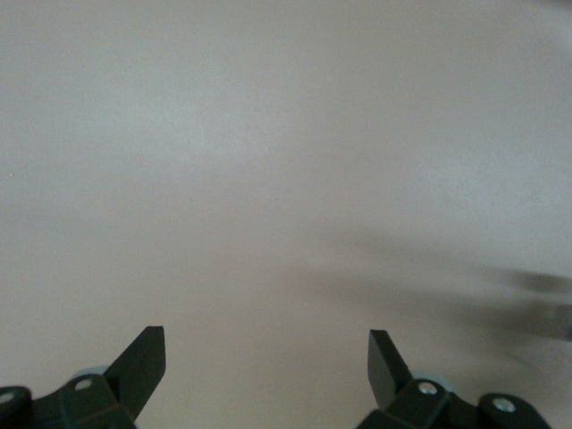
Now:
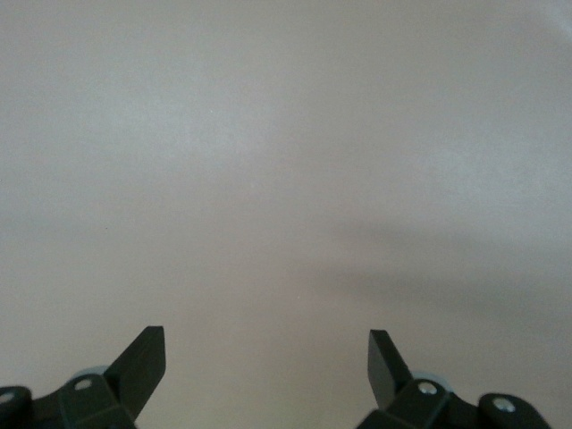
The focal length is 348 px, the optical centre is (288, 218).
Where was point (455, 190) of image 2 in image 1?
[465, 203]
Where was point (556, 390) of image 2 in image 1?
[559, 406]
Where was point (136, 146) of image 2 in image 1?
[150, 146]
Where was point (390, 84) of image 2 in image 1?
[404, 96]
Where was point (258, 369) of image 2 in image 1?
[262, 375]
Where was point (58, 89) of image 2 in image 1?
[75, 87]
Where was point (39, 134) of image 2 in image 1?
[53, 131]
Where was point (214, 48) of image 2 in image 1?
[233, 53]
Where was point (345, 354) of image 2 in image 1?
[350, 363]
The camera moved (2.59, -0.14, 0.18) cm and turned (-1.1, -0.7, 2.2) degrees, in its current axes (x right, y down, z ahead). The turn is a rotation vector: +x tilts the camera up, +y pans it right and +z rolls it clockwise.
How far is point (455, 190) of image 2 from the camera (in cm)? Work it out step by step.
Same point in image 1: (465, 203)
Lens distortion: small
With the camera's turn undone = (465, 203) rotated by (1.1, 0.7, -2.2) degrees = (470, 189)
Parallax in x = 470 - 455 = 15 px
Pixels from centre = 470 - 288 = 182 px
Depth = (focal length × move right - pixels from centre × move ahead) / parallax = (348 × 2.59 - 182 × 0.18) / 15 = (901.32 - 32.76) / 15 = 868.56 / 15 = 57.9 cm
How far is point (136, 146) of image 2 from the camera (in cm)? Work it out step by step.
Same point in image 1: (150, 146)
Lens distortion: small
With the camera's turn undone = (150, 146) rotated by (1.1, 0.7, -2.2) degrees = (152, 145)
Parallax in x = 152 - 136 = 16 px
Pixels from centre = 152 - 288 = -136 px
Depth = (focal length × move right - pixels from centre × move ahead) / parallax = (348 × 2.59 - (-136) × 0.18) / 16 = (901.32 - (-24.48)) / 16 = 925.8 / 16 = 57.9 cm
